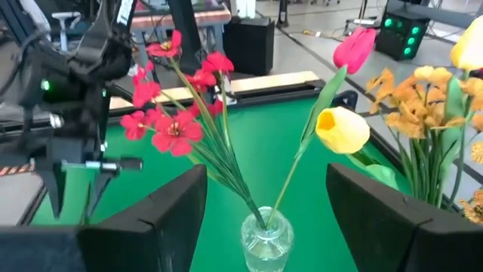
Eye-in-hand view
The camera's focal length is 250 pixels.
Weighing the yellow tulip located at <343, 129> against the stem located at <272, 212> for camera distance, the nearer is the yellow tulip.
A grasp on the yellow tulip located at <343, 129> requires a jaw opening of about 0.040 m.
